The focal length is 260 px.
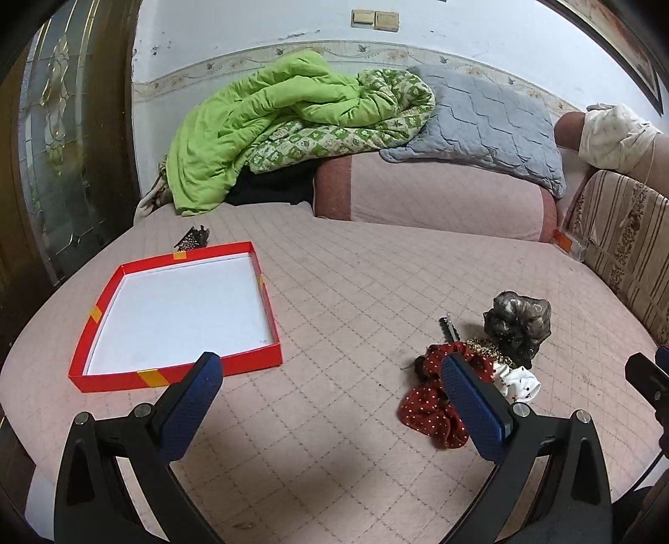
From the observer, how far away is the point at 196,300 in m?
0.324

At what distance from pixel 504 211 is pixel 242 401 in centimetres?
77.9

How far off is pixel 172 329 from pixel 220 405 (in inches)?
5.01

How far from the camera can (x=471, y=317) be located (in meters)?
0.337

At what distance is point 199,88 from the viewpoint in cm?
72.2

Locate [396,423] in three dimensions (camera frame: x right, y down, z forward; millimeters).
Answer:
(58, 130, 203)

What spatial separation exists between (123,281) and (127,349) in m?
0.188

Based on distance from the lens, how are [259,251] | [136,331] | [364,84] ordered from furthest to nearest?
[364,84] > [259,251] > [136,331]

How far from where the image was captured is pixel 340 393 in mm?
232

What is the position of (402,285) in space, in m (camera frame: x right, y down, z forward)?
(0.110, 0.009, 0.398)

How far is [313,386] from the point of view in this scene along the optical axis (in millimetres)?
238

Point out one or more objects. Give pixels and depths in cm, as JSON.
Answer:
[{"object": "empty red tray", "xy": [176, 310], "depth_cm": 30.0}]

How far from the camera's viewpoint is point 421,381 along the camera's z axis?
245 millimetres

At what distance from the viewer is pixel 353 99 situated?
60.0 cm

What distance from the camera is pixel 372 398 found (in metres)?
0.228

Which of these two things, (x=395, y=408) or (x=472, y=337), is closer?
(x=395, y=408)

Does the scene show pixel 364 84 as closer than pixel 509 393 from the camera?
No

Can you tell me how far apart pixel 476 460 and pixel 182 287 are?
429mm
